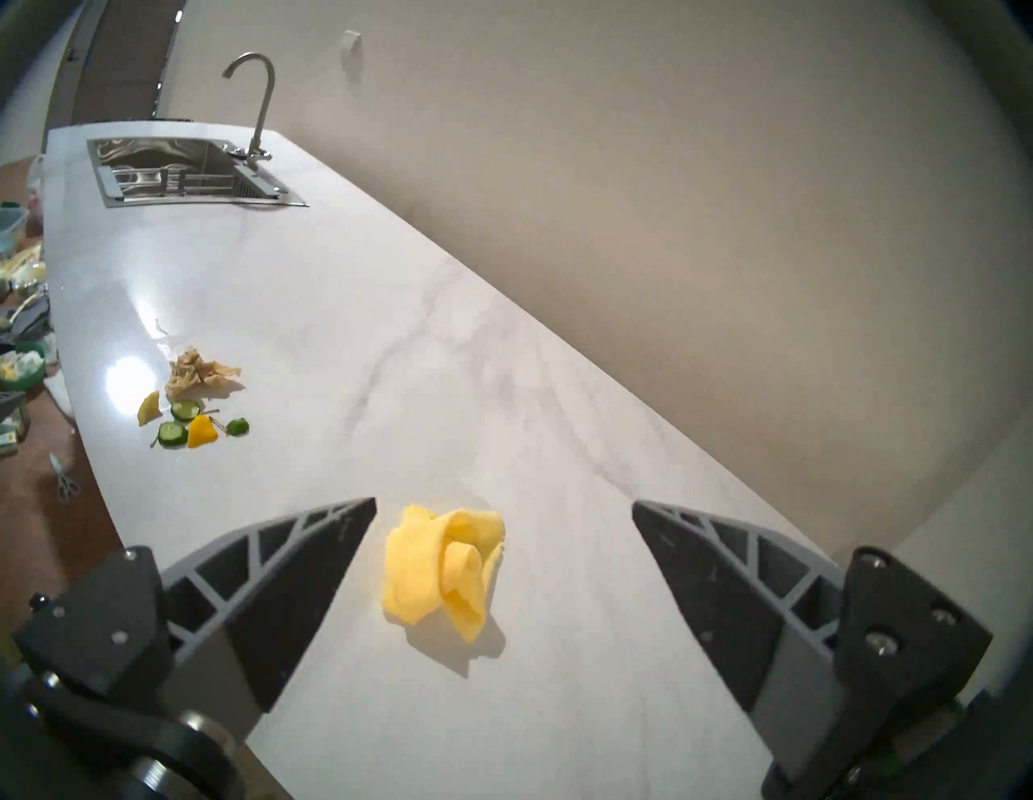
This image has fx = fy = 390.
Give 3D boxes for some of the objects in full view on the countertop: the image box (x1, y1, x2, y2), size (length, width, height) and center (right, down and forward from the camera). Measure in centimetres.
yellow cloth: [383, 506, 505, 642]; [11.4, 11.0, 6.3]; [-6.0, 14.2, 34.7] cm
crumpled brown food scrap: [165, 346, 241, 399]; [7.3, 3.9, 2.6]; [-34.2, -3.1, 38.1] cm

